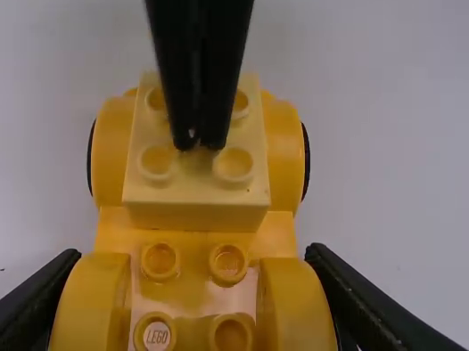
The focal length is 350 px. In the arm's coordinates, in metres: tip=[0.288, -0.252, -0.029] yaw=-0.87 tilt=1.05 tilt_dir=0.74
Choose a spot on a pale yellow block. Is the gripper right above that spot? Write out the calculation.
Pale yellow block: pixel (197, 216)
Going straight down, the gripper lands at: (193, 266)
Gap right in the picture ≈ 0.002 m
Gap up in the picture ≈ 0.006 m
Picture right, in the arm's axes = (cos(yaw), sin(yaw)) = (cos(-0.87), sin(-0.87)) = (0.645, -0.764)
Picture up, in the arm's axes = (-sin(yaw), cos(yaw)) = (0.764, 0.645)
Move = gap right × picture right + gap up × picture up = 0.002 × (0.645, -0.764) + 0.006 × (0.764, 0.645) = (0.006, 0.002) m
Target = tip + move = (0.288, -0.252) + (0.006, 0.002) = (0.294, -0.250) m
Distance to move = √(0.006² + 0.002²) = 0.006 m
Lined up (within 0.02 m)? 0.006 < 0.02, so yes
